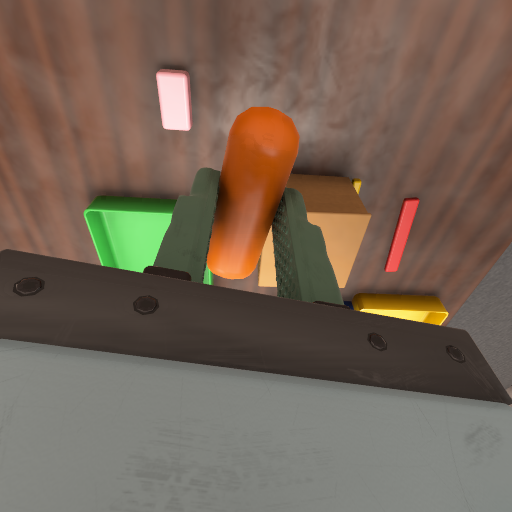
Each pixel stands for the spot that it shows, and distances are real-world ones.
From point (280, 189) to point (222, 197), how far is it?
26 millimetres

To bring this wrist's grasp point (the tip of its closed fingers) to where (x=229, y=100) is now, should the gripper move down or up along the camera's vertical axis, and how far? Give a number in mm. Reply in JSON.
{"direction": "up", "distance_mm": 123}

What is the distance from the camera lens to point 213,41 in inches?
10.44

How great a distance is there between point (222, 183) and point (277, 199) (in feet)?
0.08

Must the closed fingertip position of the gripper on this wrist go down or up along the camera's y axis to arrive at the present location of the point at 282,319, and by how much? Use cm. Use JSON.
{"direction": "down", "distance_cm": 4.3}

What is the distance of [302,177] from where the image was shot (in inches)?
13.38

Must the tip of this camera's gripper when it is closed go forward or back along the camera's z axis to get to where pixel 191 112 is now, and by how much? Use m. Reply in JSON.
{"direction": "forward", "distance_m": 0.147}

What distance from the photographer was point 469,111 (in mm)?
304

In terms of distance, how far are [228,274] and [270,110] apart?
0.264 feet

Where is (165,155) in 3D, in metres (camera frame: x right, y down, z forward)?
(-0.099, -0.110, 0.331)

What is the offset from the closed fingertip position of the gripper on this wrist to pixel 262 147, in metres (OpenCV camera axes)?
(0.007, -0.012, -0.035)

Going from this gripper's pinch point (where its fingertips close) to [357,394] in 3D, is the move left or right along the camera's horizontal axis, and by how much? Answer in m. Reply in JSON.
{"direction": "right", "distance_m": 0.023}

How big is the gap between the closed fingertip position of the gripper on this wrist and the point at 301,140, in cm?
20.3

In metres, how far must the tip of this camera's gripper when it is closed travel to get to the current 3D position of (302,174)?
0.21

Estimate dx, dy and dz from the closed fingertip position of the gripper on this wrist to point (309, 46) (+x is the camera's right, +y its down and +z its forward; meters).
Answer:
(0.052, -0.157, 0.118)

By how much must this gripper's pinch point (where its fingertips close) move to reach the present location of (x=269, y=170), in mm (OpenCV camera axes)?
(10, -5, -29)

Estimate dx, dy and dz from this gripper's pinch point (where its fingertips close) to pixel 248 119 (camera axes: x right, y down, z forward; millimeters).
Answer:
(1, -22, -35)

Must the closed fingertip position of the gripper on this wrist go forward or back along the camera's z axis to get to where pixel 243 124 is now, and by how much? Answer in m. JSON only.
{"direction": "back", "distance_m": 0.035}

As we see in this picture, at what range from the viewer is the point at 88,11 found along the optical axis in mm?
251

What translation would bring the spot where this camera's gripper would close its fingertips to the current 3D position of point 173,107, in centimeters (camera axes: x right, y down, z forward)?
(-7.3, -11.0, 13.3)
